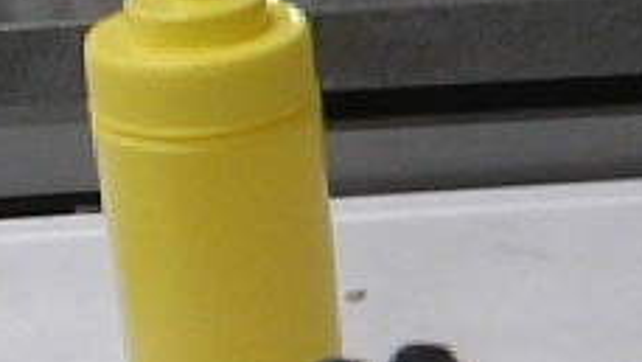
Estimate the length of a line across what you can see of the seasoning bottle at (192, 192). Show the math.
True size ≈ 6.0 cm
Endpoints: (103, 199), (326, 182)
Apparent size = √((326 − 103)² + (199 − 182)²) = 224 px
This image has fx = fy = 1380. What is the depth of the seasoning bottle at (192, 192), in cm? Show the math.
Distance = focal length × true size / apparent size = 1380 × 6.0 / 224 = 37.0 cm
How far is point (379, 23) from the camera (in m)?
0.606
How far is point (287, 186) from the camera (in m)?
0.366
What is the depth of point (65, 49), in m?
0.611
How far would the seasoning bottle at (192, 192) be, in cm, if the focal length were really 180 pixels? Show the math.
Distance = focal length × true size / apparent size = 180 × 6.0 / 224 = 4.8 cm
